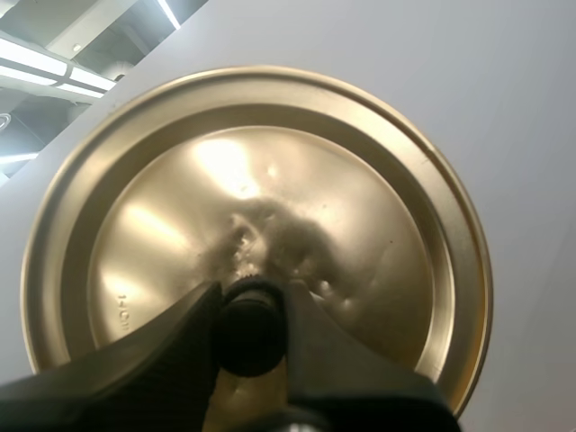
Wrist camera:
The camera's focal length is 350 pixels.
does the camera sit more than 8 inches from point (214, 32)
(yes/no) Yes.
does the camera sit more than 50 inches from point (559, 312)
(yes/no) No.
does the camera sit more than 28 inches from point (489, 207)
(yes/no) No.
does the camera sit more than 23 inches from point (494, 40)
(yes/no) No.
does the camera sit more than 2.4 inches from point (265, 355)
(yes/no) Yes.
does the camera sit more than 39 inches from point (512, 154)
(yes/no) No.
